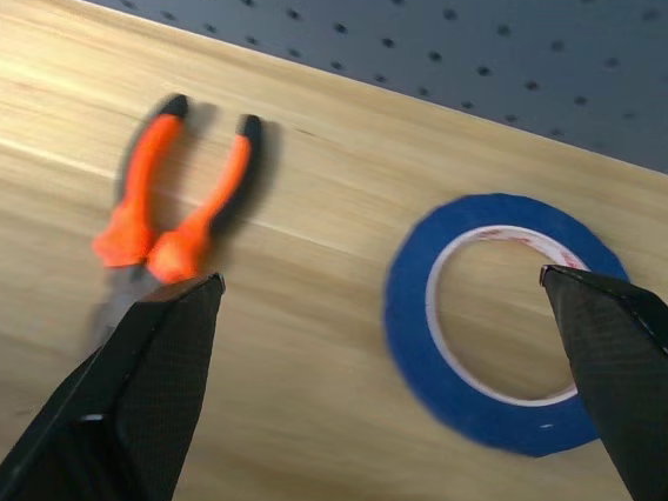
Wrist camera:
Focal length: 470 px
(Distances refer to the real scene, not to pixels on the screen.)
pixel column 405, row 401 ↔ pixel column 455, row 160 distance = 126 mm
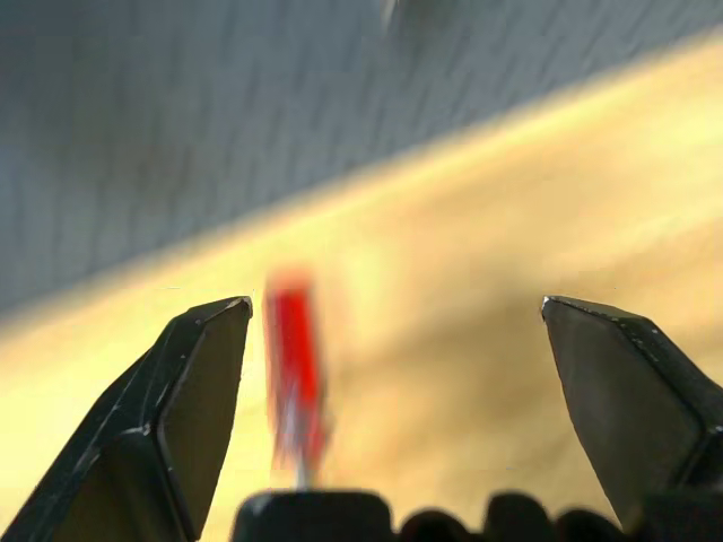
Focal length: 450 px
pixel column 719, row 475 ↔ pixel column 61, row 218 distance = 282 mm
